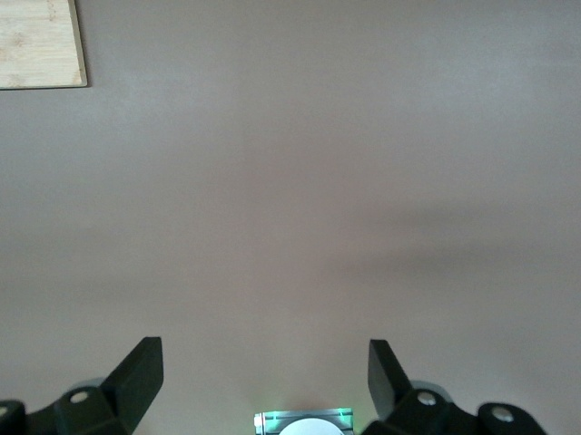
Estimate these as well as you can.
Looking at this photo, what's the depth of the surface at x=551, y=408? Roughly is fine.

Somewhere near 70 centimeters.

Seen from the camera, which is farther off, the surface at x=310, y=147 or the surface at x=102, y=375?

The surface at x=102, y=375, by depth.

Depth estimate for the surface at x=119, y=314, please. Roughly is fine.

It's 63 centimeters away.

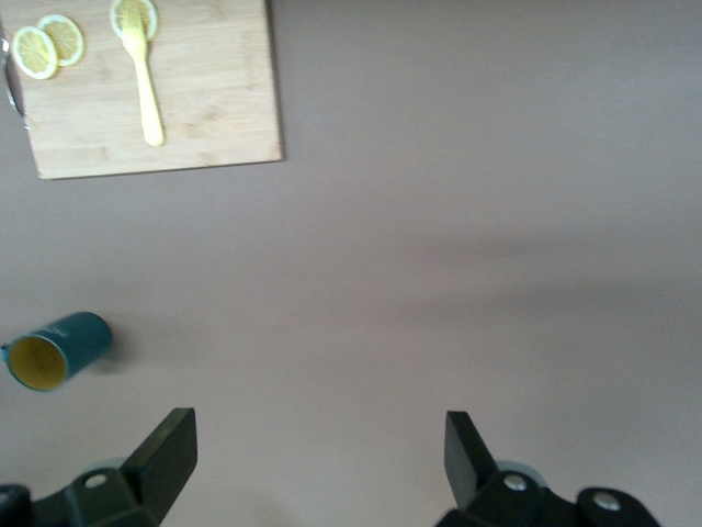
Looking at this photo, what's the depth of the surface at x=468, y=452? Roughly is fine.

Somewhere near 12 centimeters.

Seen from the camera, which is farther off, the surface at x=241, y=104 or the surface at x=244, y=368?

The surface at x=244, y=368, by depth.

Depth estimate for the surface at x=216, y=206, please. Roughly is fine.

It's 58 centimeters away.

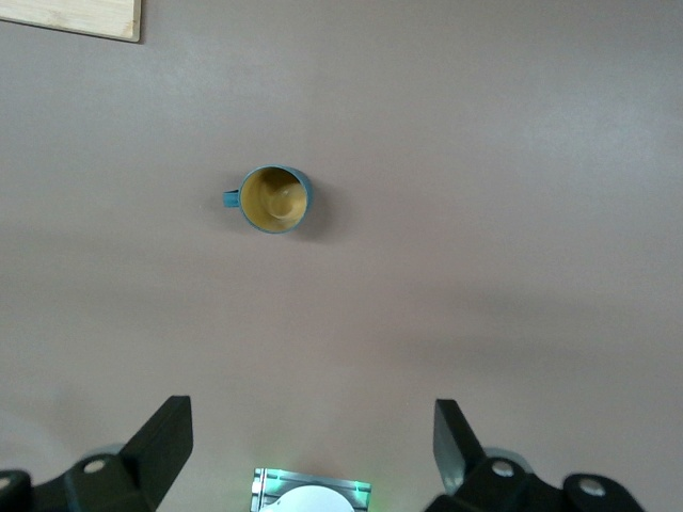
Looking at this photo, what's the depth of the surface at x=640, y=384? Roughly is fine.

Somewhere near 63 centimeters.

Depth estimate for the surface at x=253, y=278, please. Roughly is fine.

It's 61 centimeters away.

